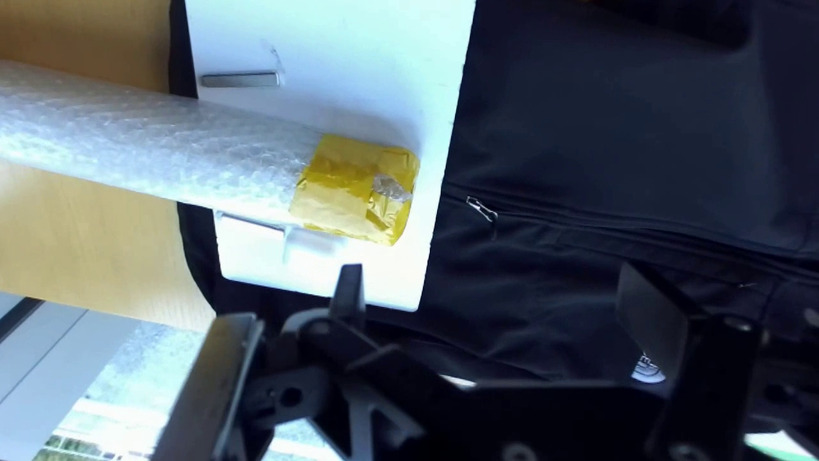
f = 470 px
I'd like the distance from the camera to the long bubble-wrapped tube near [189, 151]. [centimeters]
31.4 cm

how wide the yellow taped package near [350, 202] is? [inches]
3.0 in

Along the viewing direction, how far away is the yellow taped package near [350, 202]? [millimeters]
310 mm

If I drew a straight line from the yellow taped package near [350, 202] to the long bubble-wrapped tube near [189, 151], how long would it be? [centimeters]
11.4 cm

